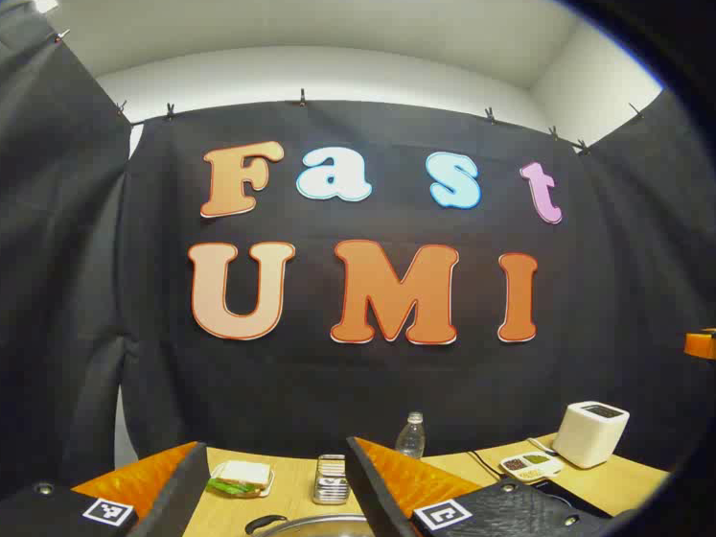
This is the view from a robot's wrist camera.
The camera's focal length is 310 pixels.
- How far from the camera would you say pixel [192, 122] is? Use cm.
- That's 98.4 cm.
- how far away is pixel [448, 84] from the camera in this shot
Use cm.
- Pixel [448, 84] sits about 118.2 cm away.
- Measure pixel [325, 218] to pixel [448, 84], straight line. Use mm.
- Close to 1048 mm.
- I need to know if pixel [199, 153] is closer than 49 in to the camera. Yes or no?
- yes
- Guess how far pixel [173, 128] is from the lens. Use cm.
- Pixel [173, 128] sits about 96.9 cm away.
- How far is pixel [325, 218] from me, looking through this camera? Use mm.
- 918 mm, roughly.
